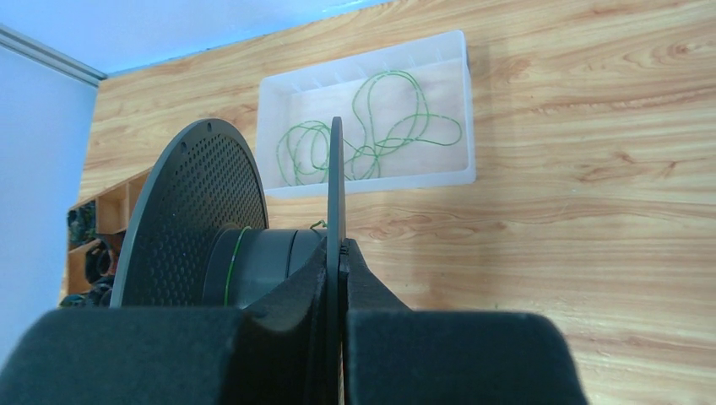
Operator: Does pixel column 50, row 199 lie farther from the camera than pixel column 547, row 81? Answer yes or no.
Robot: Yes.
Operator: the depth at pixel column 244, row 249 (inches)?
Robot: 6.7 in.
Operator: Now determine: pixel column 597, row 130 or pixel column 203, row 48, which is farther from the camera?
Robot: Pixel column 203, row 48.
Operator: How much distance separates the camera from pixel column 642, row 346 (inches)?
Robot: 13.4 in.
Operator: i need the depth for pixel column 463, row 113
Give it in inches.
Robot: 17.8 in.
